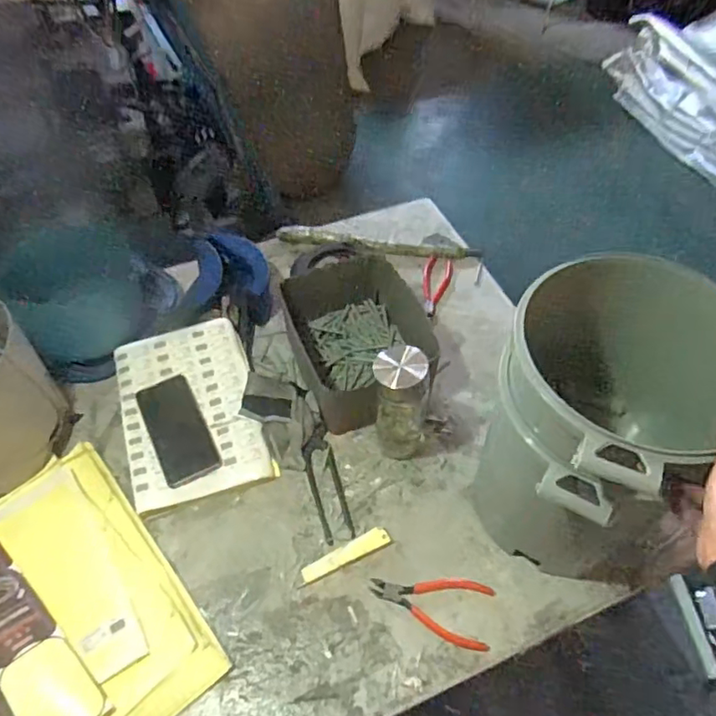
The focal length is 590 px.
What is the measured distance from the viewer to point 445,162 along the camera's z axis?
259.0cm

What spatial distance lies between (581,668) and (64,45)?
1.927 meters

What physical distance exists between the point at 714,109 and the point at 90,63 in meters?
2.211

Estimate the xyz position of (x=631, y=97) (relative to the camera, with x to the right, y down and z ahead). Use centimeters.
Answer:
(116.5, -111.1, 251.2)

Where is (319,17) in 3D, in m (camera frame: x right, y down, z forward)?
(-0.113, -0.989, 1.710)

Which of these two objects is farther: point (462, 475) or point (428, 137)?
point (428, 137)

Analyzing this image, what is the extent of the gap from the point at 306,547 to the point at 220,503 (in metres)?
0.136

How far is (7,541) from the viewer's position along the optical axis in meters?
0.742

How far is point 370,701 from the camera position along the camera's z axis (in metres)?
0.659

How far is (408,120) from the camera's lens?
2.605 metres

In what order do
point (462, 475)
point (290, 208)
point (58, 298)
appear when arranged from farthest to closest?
point (290, 208)
point (58, 298)
point (462, 475)

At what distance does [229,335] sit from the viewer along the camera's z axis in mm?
946

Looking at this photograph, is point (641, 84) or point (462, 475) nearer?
point (462, 475)

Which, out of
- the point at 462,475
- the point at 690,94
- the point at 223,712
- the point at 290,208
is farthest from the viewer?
the point at 690,94

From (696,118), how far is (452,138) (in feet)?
3.159

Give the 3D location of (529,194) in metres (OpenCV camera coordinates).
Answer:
(0.736, -0.700, 2.522)

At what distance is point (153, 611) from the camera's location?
0.700 meters

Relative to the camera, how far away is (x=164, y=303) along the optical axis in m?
1.008

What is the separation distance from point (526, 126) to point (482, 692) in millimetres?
2227

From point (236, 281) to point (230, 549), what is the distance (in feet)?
1.534

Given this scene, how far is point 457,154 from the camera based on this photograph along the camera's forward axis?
8.486ft

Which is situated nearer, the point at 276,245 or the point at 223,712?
the point at 223,712

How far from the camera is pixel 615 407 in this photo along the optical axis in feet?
2.436
